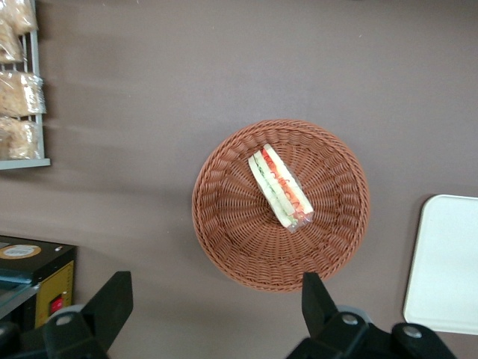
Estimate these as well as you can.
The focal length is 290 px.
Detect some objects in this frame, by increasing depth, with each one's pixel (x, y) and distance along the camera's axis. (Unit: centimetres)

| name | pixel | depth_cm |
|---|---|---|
| wrapped sandwich | [281, 190] | 43.2 |
| black and yellow box | [36, 277] | 44.0 |
| wrapped bread | [21, 93] | 46.9 |
| wrapped bread | [5, 137] | 47.5 |
| wrapped bread | [23, 140] | 47.8 |
| gray wire rack | [29, 41] | 49.4 |
| brown wicker basket | [235, 225] | 52.8 |
| white plastic tray | [442, 295] | 55.4 |

